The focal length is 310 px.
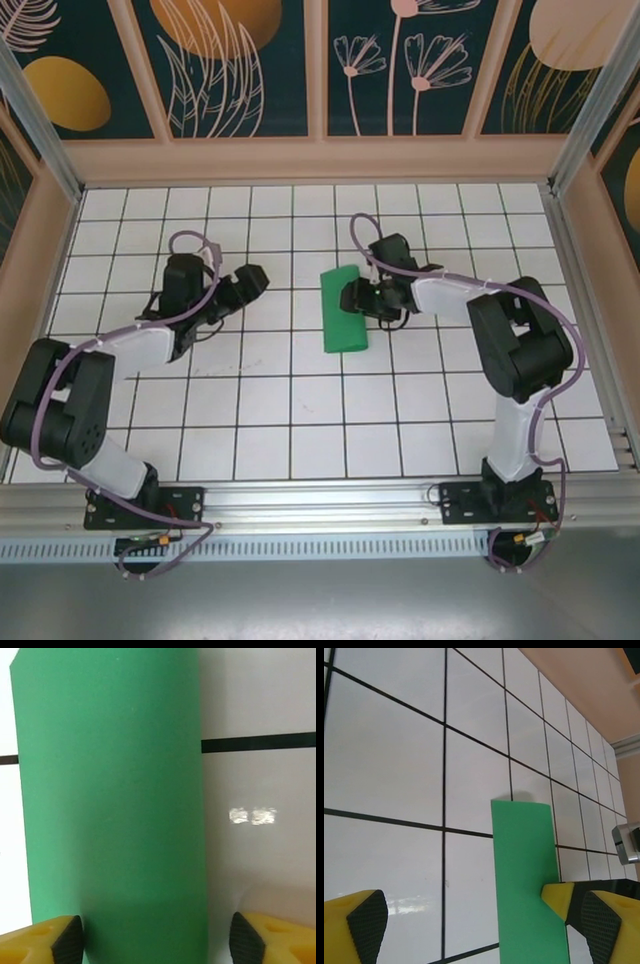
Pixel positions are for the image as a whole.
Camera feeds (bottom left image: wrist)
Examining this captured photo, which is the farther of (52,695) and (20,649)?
(20,649)

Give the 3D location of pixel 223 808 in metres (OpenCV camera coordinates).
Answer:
(0.019, 0.001, 0.093)

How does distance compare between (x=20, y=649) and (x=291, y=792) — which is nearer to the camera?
(x=291, y=792)

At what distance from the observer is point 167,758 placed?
0.248 ft

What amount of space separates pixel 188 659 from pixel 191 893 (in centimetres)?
6.0

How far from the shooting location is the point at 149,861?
0.253 ft

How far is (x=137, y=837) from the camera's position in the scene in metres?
0.08

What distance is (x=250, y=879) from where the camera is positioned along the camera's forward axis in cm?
9.1

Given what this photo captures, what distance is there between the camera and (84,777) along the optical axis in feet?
0.28

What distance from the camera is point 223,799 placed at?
92 millimetres

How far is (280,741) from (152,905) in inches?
2.19

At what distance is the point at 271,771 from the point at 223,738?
1.7 cm

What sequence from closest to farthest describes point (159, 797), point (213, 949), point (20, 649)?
point (159, 797) → point (213, 949) → point (20, 649)

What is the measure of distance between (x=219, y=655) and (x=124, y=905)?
0.07 metres

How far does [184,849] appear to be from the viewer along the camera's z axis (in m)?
0.08

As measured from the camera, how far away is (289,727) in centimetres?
8.3

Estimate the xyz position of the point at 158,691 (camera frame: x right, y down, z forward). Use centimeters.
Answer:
(0.0, -2.7, 7.4)
